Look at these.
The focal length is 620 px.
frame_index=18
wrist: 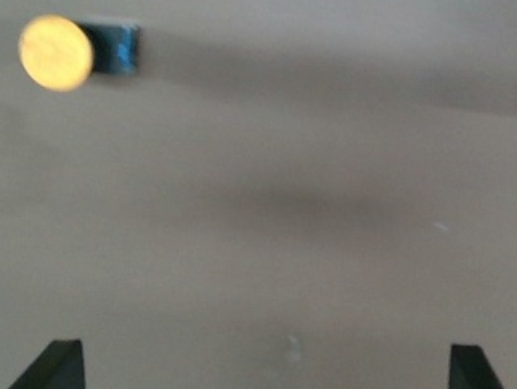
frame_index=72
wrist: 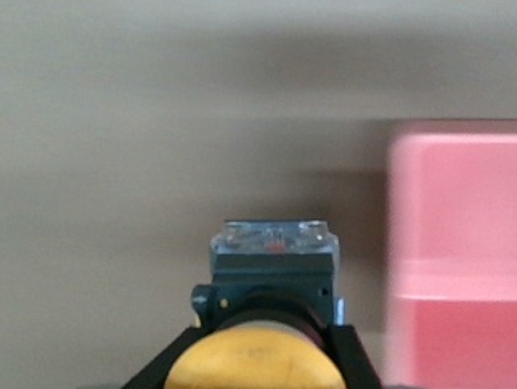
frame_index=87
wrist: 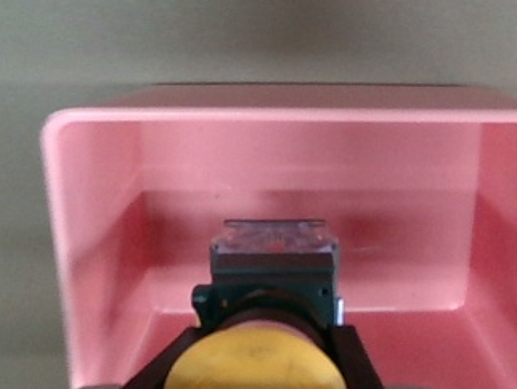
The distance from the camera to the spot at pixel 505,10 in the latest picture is 21.3 centimeters.
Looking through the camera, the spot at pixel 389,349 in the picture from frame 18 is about 45.9 centimeters away.
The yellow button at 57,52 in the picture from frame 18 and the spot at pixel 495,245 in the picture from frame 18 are 30.6 centimeters apart.
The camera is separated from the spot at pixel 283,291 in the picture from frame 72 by 16.3 centimeters.
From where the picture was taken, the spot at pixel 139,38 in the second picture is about 29.6 centimeters away.
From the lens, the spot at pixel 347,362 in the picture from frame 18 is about 46.6 centimeters away.
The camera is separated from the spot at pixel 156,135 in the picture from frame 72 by 30.9 centimeters.
